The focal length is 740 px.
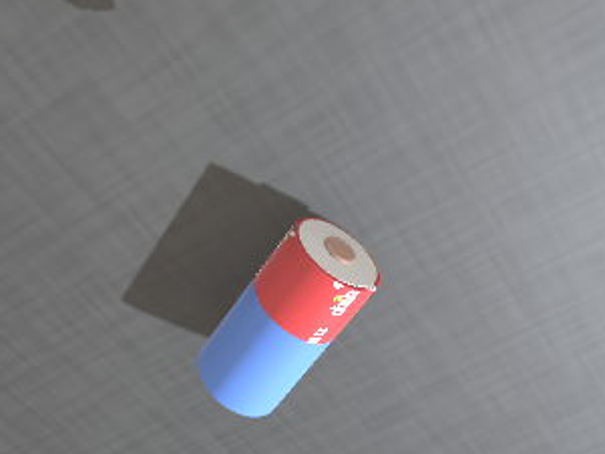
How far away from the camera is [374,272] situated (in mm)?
188

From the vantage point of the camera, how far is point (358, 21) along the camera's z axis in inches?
6.55

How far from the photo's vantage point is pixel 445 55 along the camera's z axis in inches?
6.75

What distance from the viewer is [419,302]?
0.21m

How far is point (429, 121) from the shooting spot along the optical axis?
0.593 ft

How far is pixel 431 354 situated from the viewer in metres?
0.22

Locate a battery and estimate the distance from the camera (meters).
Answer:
(286, 316), 0.181 meters

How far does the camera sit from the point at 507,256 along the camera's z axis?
0.20 meters

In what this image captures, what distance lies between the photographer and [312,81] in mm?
174
